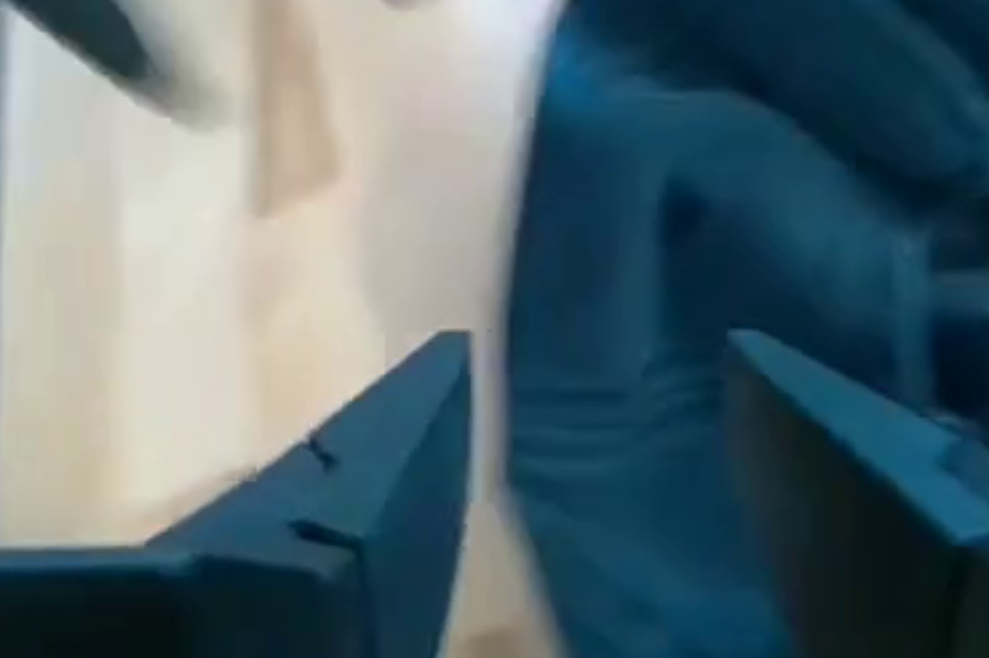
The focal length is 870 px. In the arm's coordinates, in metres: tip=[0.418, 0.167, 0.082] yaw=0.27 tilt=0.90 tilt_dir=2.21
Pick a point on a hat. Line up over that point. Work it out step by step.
Hat: pixel (942, 191)
Where the gripper would land: (757, 476)
Offset right in the picture: about 0.045 m
Offset up in the picture: about 0.044 m
Picture right, in the arm's axes = (cos(yaw), sin(yaw)) = (cos(0.27), sin(0.27)) = (0.964, 0.267)
Picture up, in the arm's axes = (-sin(yaw), cos(yaw)) = (-0.267, 0.964)
Move = offset right * picture right + offset up * picture up = 0.045 * (0.964, 0.267) + 0.044 * (-0.267, 0.964) = (0.032, 0.054) m
Goal = tip + move = (0.418, 0.167) + (0.032, 0.054) = (0.450, 0.221) m
Distance to move = sqrt(0.032^2 + 0.054^2) = 0.063 m
Lined up before moving (within 0.02 m)? 0.063 >= 0.02, so no
